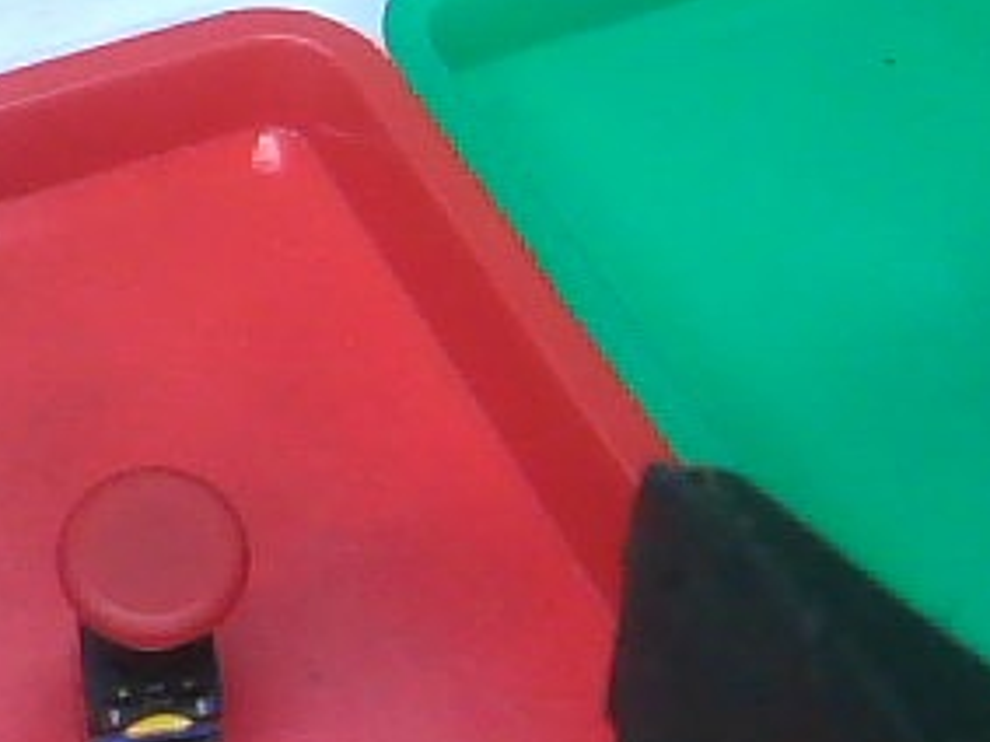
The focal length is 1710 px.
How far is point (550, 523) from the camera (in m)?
0.434
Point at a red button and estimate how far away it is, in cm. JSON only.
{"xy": [155, 558], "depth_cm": 33.9}
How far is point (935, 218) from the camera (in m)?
0.515
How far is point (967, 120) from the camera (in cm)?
54.3
